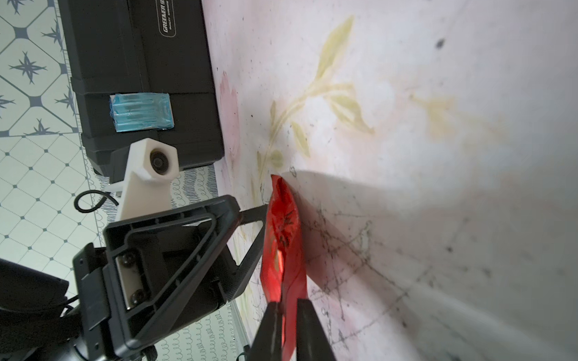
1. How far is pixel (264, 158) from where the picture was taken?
~196 mm
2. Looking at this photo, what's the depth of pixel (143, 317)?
~119 mm
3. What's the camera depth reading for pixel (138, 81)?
~310 mm
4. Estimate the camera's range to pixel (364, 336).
~105 mm
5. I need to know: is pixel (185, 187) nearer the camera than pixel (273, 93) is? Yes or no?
no
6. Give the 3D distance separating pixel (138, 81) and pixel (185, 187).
~294 mm
